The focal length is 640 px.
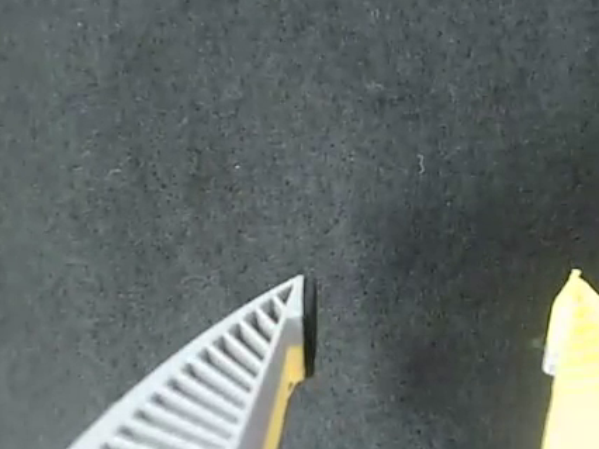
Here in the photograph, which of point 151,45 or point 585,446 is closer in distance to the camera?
point 585,446

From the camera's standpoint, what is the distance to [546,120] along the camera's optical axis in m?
0.149

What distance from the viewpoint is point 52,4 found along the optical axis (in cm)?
17.6

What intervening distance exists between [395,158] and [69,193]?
0.283 ft

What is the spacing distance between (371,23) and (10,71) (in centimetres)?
9.9

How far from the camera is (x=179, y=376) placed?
0.099 meters

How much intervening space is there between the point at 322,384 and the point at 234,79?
80 millimetres

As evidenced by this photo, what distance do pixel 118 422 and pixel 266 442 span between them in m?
0.022

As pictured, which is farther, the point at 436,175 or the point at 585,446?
the point at 436,175

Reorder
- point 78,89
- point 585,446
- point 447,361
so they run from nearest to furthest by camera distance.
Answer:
point 585,446 < point 447,361 < point 78,89

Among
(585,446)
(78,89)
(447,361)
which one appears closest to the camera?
(585,446)

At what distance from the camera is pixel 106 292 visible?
171mm

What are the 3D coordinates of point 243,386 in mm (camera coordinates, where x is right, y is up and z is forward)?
(-8, -25, 100)

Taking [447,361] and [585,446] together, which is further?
[447,361]

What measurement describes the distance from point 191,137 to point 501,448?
0.107 meters

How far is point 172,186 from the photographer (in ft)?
0.551

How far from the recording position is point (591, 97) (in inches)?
5.80

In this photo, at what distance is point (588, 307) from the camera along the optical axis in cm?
11.0

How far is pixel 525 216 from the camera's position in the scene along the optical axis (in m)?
0.150

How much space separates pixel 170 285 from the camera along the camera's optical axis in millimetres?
167

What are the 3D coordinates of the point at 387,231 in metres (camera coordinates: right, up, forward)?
(0.022, -0.002, 0.156)

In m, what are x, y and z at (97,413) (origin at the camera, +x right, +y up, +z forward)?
(-0.051, -0.048, 0.170)

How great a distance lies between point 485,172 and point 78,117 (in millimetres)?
107
